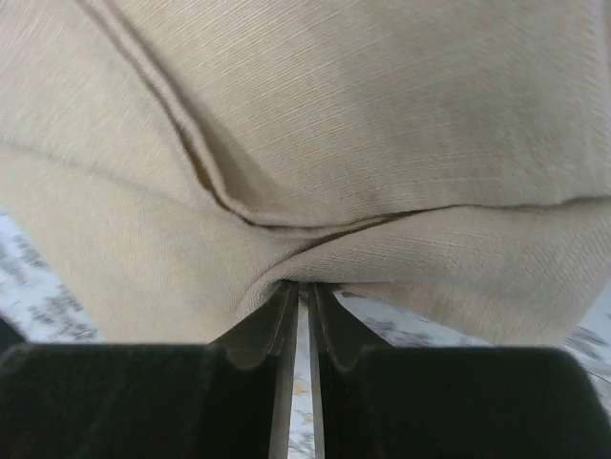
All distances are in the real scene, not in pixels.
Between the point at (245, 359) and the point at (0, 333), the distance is 26.2 cm.
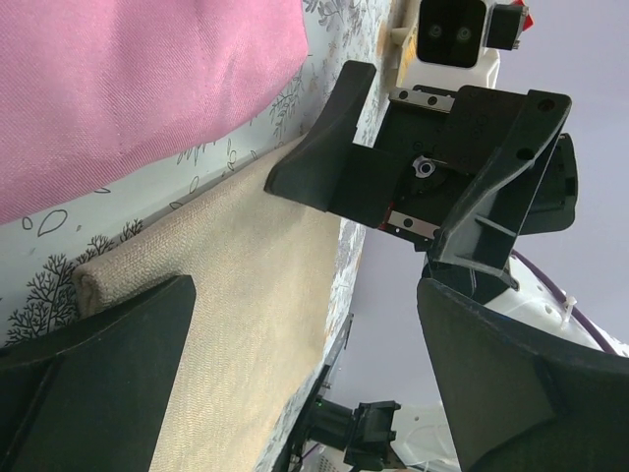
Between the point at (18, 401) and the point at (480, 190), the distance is 17.5 cm.
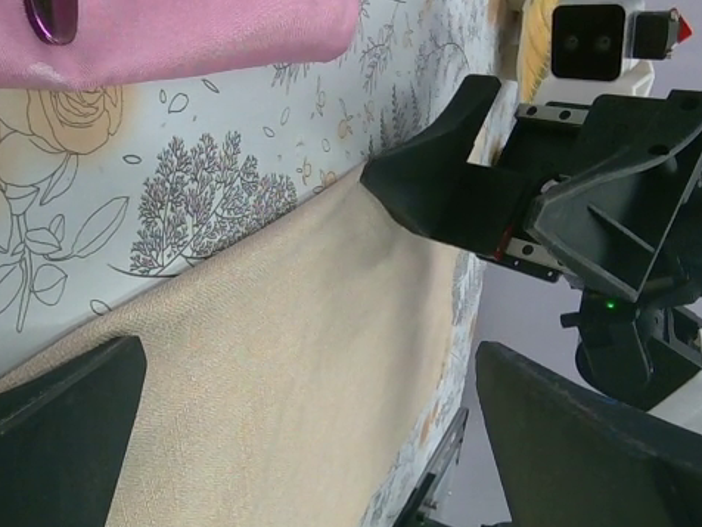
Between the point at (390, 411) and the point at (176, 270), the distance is 30.0 cm.
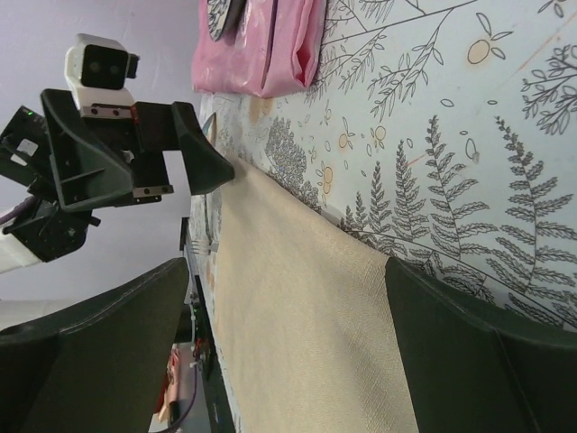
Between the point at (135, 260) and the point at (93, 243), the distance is 10.4 cm.
